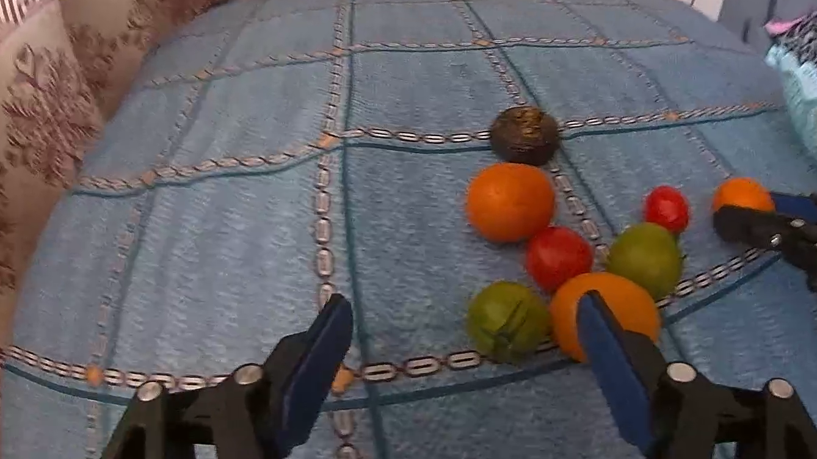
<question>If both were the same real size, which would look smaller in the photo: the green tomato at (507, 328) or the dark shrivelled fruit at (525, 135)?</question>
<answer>The dark shrivelled fruit</answer>
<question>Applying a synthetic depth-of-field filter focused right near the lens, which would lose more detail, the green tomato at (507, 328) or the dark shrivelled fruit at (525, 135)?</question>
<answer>The dark shrivelled fruit</answer>
